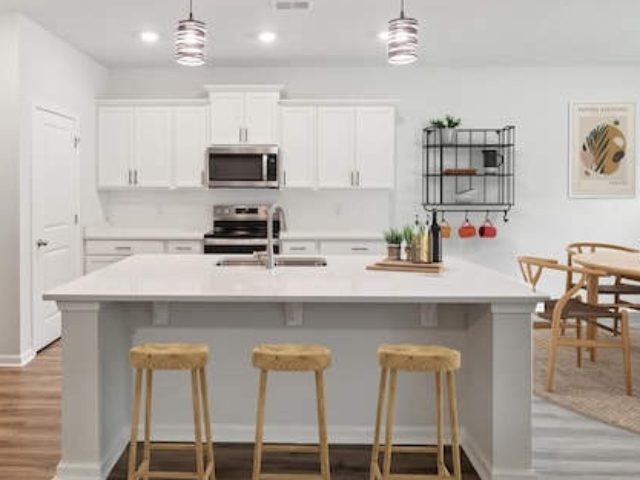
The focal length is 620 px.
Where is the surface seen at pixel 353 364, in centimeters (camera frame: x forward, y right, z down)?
(305, 16, 60)

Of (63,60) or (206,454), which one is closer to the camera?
(206,454)

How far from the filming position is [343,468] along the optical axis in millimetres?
2783

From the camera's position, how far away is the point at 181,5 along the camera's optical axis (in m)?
4.19

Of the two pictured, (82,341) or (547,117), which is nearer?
(82,341)

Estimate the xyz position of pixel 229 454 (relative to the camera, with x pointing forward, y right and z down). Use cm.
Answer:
(290, -43, 101)

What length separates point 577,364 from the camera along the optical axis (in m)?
4.62

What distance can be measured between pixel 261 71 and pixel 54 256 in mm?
2777

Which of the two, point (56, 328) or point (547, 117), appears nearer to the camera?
point (56, 328)

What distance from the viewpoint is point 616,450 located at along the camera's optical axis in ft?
10.3

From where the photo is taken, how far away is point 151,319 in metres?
2.97

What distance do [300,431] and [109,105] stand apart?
4.13m

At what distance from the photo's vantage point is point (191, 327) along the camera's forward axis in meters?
2.98

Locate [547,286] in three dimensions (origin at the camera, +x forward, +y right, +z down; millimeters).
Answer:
(6638, 2322, 473)

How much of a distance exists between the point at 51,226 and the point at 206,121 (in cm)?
182

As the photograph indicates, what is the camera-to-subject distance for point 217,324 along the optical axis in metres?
2.99

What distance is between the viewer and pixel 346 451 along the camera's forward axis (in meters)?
2.97

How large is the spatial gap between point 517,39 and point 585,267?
211 centimetres

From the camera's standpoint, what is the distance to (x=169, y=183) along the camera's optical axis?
5990 mm

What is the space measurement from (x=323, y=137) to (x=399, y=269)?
300cm

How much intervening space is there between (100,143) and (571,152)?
475cm

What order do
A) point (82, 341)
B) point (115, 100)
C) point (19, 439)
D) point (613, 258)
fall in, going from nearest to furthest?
point (82, 341) → point (19, 439) → point (613, 258) → point (115, 100)

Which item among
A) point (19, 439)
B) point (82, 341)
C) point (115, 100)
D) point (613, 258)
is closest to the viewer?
point (82, 341)
